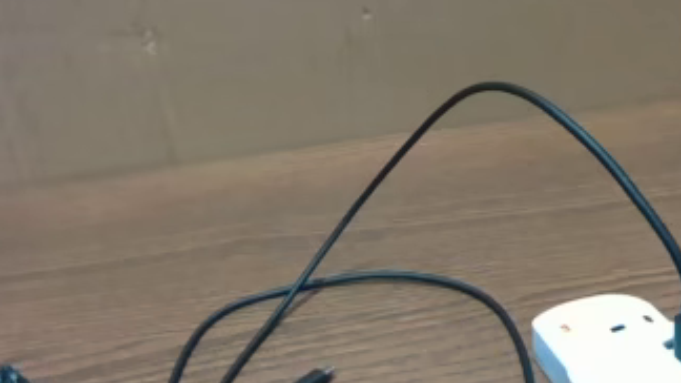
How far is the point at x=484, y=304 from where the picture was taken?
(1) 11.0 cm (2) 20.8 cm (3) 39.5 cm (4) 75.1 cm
(3)

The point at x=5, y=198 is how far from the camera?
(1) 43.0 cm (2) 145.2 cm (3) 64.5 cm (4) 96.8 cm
(3)

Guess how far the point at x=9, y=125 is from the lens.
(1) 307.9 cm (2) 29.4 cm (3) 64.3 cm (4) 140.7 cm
(3)

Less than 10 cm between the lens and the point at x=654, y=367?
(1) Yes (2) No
(2)

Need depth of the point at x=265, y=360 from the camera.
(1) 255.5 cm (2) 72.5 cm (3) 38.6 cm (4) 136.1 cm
(3)

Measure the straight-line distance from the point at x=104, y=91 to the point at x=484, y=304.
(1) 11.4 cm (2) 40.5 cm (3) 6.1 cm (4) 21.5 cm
(2)

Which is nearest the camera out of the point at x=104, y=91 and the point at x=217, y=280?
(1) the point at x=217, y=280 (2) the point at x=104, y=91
(1)

